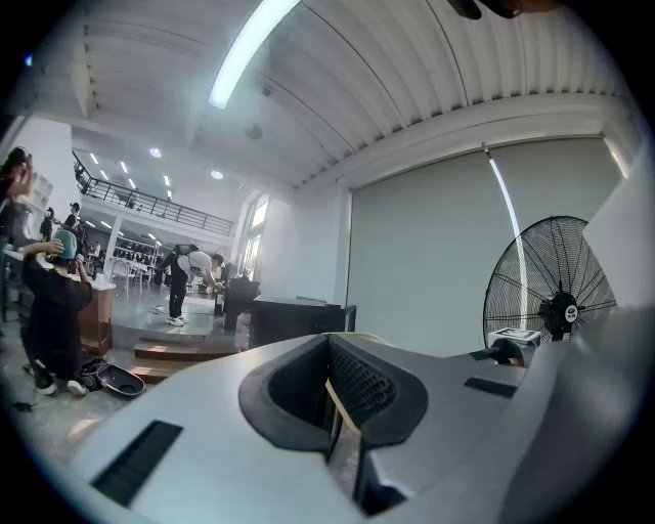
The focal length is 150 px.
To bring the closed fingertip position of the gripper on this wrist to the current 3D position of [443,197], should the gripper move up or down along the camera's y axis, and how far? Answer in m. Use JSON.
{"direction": "up", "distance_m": 0.846}

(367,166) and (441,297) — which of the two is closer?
(441,297)

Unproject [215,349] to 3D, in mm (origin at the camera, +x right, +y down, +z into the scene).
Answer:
(-1674, 1313, 1816)

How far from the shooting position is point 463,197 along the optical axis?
140.3 centimetres

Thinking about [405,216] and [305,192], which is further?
[305,192]

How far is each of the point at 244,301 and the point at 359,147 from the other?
3.425 metres

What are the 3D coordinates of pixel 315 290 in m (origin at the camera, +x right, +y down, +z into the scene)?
(-0.191, 0.440, 2.321)

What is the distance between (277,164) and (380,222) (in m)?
2.149

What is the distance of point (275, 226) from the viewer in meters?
3.816

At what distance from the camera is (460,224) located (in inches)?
55.32

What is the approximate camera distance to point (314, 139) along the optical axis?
2.020 m

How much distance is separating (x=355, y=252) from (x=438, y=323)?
1441 millimetres

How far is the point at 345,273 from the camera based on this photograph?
88.89 inches

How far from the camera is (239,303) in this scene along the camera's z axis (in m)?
2.697

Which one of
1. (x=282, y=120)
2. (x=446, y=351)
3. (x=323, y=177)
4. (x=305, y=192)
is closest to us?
(x=446, y=351)

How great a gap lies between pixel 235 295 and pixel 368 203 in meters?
2.880

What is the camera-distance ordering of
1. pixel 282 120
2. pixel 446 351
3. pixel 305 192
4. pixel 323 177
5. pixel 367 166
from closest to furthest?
1. pixel 446 351
2. pixel 282 120
3. pixel 367 166
4. pixel 323 177
5. pixel 305 192

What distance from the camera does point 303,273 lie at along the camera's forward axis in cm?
261.3

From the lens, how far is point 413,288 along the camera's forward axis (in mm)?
1643

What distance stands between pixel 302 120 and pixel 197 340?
3645 millimetres

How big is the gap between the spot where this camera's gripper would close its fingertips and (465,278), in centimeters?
183.6

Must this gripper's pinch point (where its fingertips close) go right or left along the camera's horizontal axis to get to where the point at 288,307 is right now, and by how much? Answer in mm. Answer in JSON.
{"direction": "left", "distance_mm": 212}

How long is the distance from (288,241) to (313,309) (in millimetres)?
2631

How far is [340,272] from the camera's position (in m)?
2.188

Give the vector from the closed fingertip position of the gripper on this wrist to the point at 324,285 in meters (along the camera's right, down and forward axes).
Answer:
(-0.056, 0.290, 2.103)

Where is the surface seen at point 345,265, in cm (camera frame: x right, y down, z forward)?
(25.4, 6.4, 227.7)

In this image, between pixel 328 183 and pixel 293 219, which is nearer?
pixel 328 183
